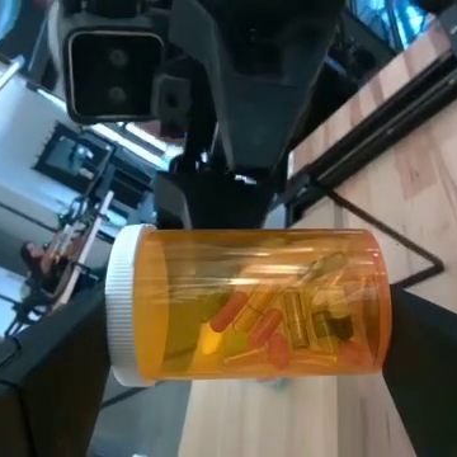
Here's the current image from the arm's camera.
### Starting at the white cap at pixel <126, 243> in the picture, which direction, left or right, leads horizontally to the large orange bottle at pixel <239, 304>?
right

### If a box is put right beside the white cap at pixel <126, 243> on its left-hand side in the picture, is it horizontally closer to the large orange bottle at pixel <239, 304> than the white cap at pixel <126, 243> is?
no

